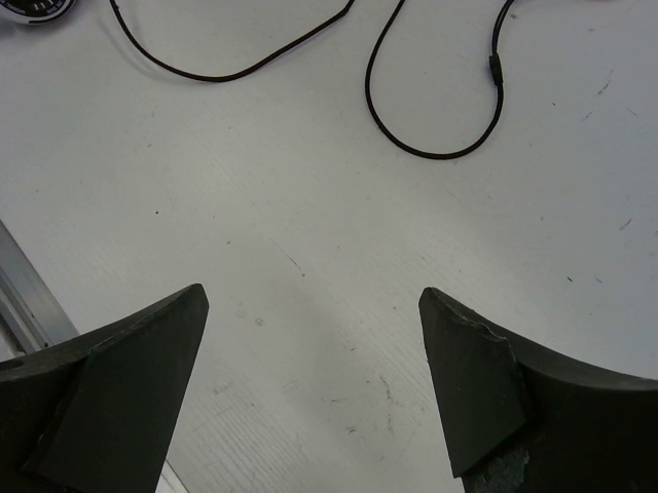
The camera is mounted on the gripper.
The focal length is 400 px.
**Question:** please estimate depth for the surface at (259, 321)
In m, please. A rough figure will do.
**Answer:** 0.30 m.

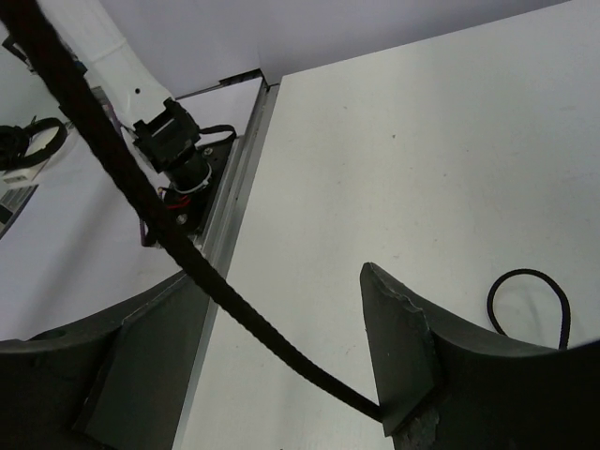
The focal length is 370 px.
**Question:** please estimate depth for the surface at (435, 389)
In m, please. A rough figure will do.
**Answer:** 0.07 m.

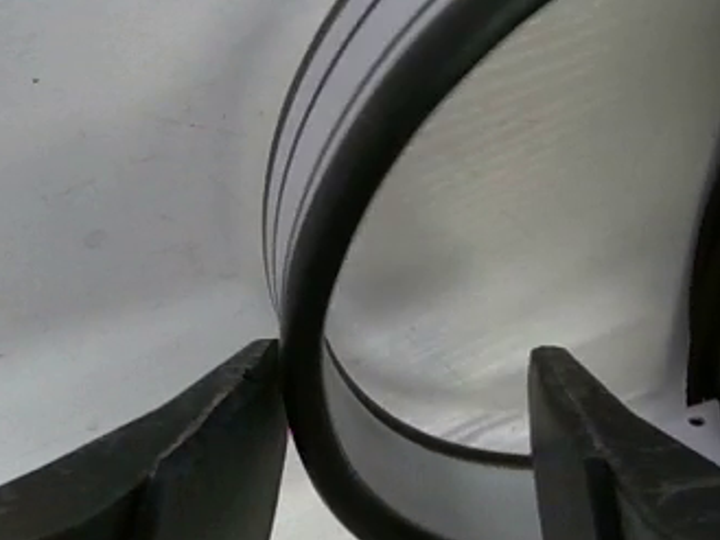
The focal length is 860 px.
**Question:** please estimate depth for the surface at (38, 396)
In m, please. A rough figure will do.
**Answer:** 0.18 m.

